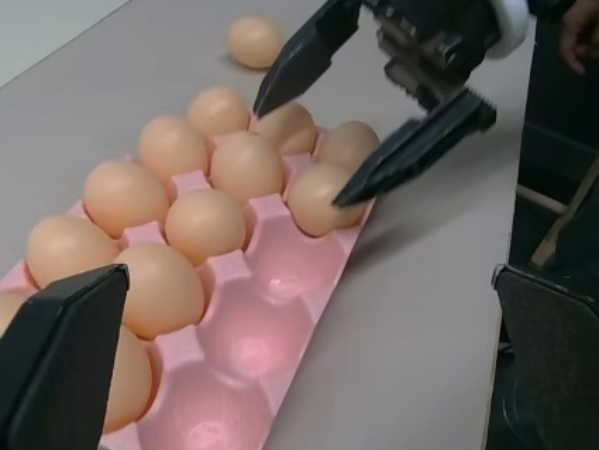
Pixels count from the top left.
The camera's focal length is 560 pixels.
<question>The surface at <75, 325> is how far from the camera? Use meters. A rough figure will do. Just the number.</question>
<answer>0.07</answer>
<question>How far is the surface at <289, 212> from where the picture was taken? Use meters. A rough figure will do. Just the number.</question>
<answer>0.28</answer>
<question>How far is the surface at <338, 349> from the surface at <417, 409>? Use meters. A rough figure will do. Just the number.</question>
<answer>0.04</answer>
